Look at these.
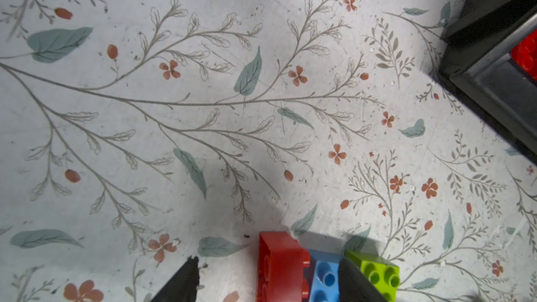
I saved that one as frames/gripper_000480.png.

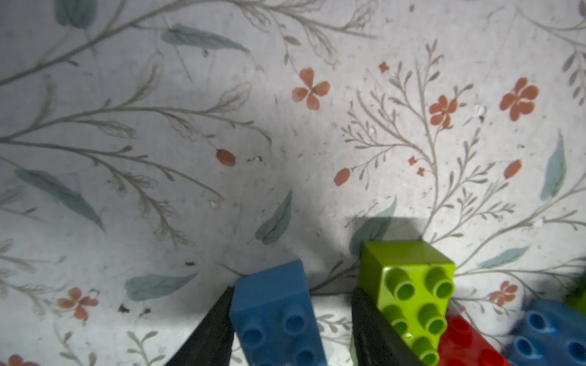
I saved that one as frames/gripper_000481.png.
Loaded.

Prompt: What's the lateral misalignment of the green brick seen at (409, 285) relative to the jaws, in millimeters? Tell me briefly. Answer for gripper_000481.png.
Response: Should be 46 mm to the right.

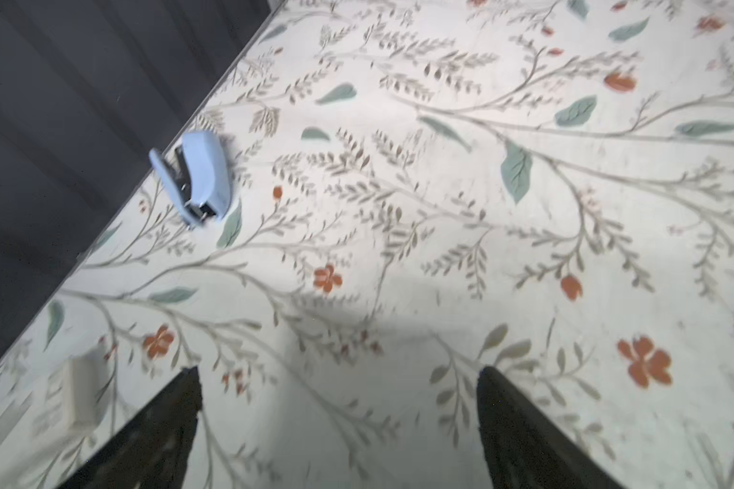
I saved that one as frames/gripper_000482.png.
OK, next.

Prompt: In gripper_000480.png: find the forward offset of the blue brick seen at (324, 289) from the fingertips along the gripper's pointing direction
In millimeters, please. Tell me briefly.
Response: About 13 mm, forward only.

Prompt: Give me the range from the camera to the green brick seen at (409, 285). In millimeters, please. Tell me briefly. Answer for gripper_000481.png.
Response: About 82 mm.

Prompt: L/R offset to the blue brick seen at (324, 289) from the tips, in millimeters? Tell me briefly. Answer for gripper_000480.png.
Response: Something like 35 mm to the right.

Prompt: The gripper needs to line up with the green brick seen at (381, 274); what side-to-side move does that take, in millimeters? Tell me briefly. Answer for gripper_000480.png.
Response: Probably 78 mm to the right.

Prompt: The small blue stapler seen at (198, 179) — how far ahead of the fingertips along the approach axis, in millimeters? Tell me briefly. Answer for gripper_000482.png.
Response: Looks like 109 mm.

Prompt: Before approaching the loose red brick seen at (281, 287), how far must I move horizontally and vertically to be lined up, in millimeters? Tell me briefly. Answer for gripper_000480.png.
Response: It needs 8 mm to the right and 16 mm down.

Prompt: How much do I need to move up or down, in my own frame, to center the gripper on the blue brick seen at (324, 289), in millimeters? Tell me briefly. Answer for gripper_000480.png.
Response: I'd say 36 mm down.

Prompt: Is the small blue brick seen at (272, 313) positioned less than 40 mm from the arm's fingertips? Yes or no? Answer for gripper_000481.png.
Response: yes

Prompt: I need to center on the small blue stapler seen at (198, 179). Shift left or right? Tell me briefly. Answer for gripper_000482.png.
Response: left

